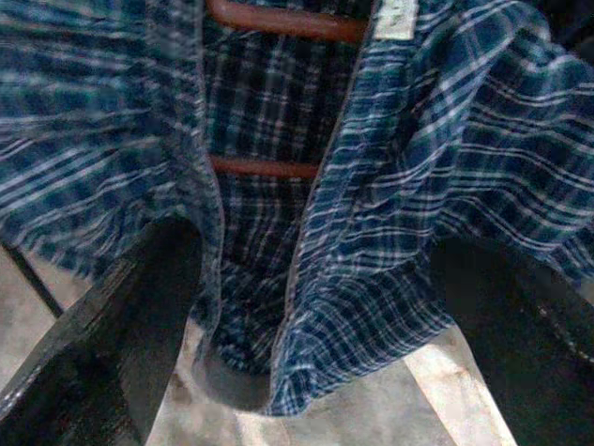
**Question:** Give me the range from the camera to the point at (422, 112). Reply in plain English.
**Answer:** About 4.1 inches.

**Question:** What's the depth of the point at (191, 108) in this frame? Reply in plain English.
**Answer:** I'd estimate 4.0 inches.

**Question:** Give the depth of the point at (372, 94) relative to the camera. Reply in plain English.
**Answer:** Roughly 4.3 inches from the viewpoint.

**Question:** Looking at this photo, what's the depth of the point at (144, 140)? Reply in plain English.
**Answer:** Looks like 4.3 inches.

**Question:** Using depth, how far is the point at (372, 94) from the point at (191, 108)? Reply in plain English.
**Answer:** 2.0 inches or so.

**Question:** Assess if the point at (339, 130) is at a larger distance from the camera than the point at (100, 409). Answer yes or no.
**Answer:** Yes

